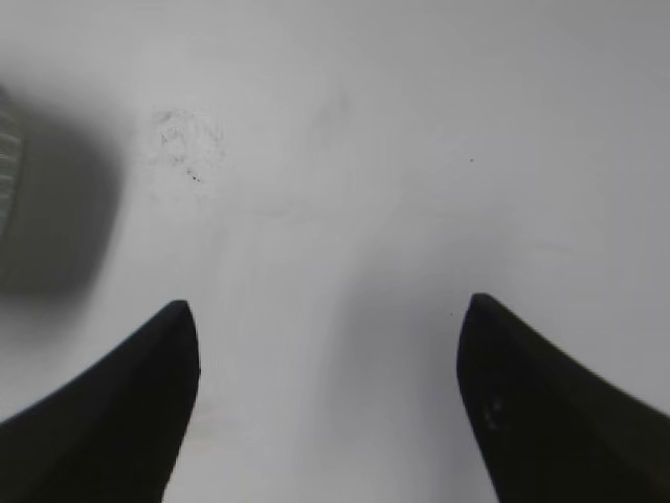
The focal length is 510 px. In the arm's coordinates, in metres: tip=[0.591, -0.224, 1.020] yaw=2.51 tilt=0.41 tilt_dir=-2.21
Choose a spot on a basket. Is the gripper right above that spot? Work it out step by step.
Basket: pixel (8, 157)
Where the gripper would land: (325, 264)
Offset right in the image ≈ -0.206 m
Offset up in the image ≈ 0.072 m
Image right, in the arm's axes = (cos(yaw), sin(yaw)) = (cos(2.51), sin(2.51)) = (-0.807, 0.590)
Image up, in the arm's axes = (-sin(yaw), cos(yaw)) = (-0.590, -0.807)
Move = offset right × image right + offset up × image up = -0.206 × (-0.807, 0.590) + 0.072 × (-0.590, -0.807) = (0.124, -0.180) m
New position = tip + move = (0.591, -0.224) + (0.124, -0.180) = (0.715, -0.404) m
Length of the move = √(0.124² + (-0.180)²) = 0.219 m
Lined up (within 0.02 m)? 0.219 ≥ 0.02, so no
